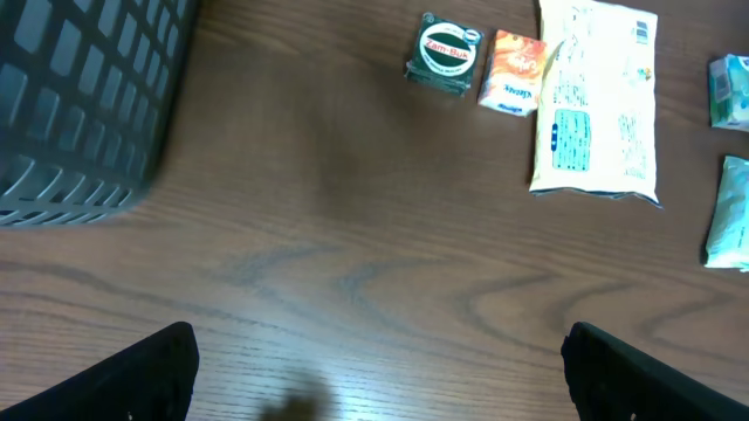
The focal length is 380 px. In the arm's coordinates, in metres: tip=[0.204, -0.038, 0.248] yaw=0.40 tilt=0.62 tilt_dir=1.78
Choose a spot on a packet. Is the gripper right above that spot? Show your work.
Packet: at (597, 107)
Spot straight below the gripper: (337, 291)
Gap right in the picture ≈ 0.242 m
Gap up in the picture ≈ 0.176 m
Picture right, in the arm's axes = (cos(yaw), sin(yaw)) = (cos(0.40), sin(0.40)) = (0.921, 0.389)
Picture up, in the arm's axes = (-sin(yaw), cos(yaw)) = (-0.389, 0.921)
Move = gap right × picture right + gap up × picture up = 0.242 × (0.921, 0.389) + 0.176 × (-0.389, 0.921) = (0.154, 0.256) m
Target = tip + move = (0.204, -0.038) + (0.154, 0.256) = (0.358, 0.218) m
Length of the move = √(0.154² + 0.256²) = 0.299 m
Lined up (within 0.02 m)? 0.299 ≥ 0.02, so no
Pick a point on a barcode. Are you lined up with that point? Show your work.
Barcode: at (640, 30)
Spot straight below the gripper: (337, 291)
Gap right in the picture ≈ 0.293 m
Gap up in the picture ≈ 0.258 m
Picture right, in the arm's axes = (cos(yaw), sin(yaw)) = (cos(0.40), sin(0.40)) = (0.921, 0.389)
Picture up, in the arm's axes = (-sin(yaw), cos(yaw)) = (-0.389, 0.921)
Move = gap right × picture right + gap up × picture up = 0.293 × (0.921, 0.389) + 0.258 × (-0.389, 0.921) = (0.169, 0.352) m
Target = tip + move = (0.204, -0.038) + (0.169, 0.352) = (0.373, 0.314) m
Length of the move = √(0.169² + 0.352²) = 0.390 m
Lined up (within 0.02 m)? 0.390 ≥ 0.02, so no
